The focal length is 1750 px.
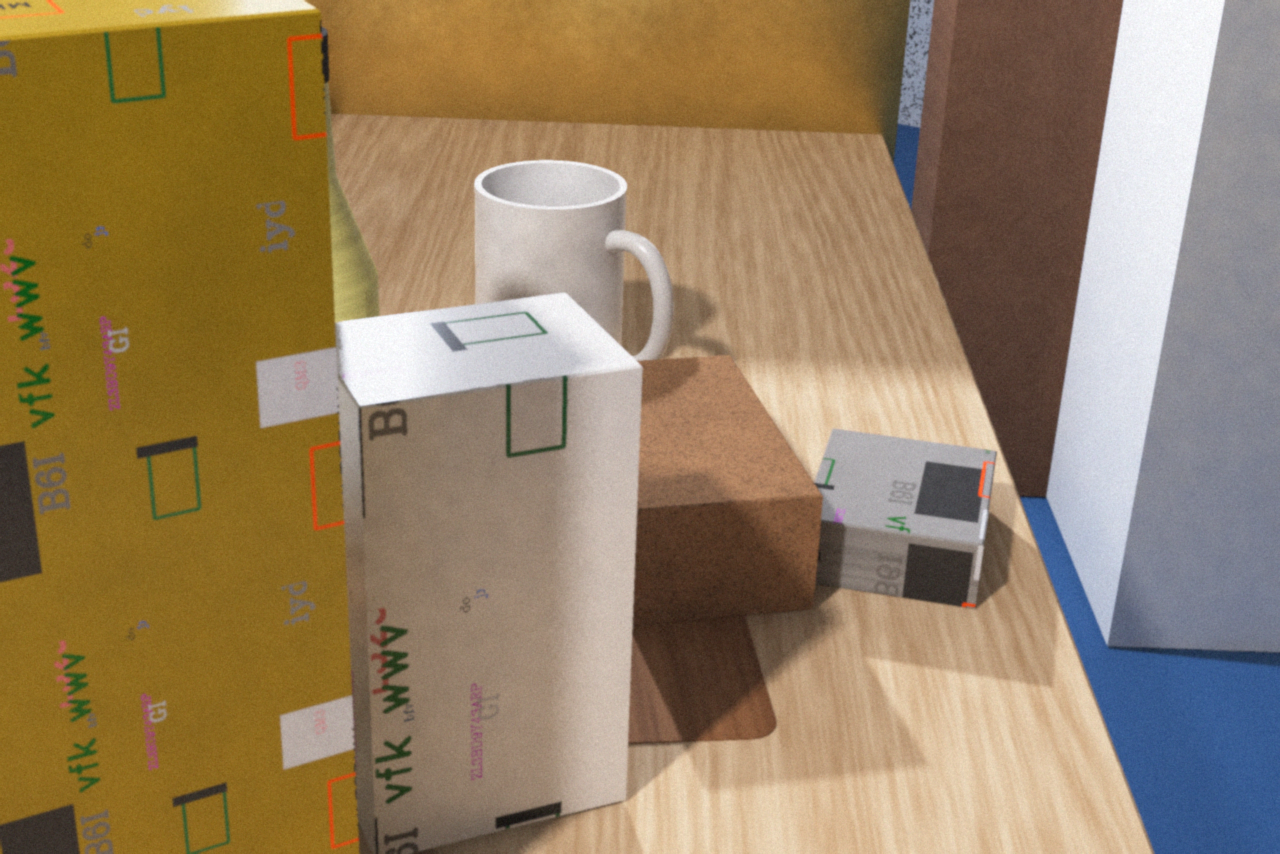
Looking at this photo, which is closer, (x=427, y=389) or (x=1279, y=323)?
(x=427, y=389)

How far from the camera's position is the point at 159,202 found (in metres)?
0.39

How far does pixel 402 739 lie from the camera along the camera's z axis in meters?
0.56

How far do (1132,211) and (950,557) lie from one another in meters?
1.39

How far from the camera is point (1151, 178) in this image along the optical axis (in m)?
1.93

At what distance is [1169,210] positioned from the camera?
1.86 m

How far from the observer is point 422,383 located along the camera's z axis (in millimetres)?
517

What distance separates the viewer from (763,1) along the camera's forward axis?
1.30 meters

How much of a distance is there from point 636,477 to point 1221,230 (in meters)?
1.42

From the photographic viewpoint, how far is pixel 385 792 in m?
0.56

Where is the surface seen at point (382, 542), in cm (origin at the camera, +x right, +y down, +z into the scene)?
(-7.7, 3.4, 52.3)

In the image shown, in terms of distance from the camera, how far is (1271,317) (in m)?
1.86

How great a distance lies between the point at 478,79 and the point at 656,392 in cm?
61.6

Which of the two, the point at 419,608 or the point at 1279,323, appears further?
the point at 1279,323

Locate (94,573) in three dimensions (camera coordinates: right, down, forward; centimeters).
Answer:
(-13.2, 3.5, 42.3)

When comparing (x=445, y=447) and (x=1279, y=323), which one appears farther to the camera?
(x=1279, y=323)

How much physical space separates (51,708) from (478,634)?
0.15 metres
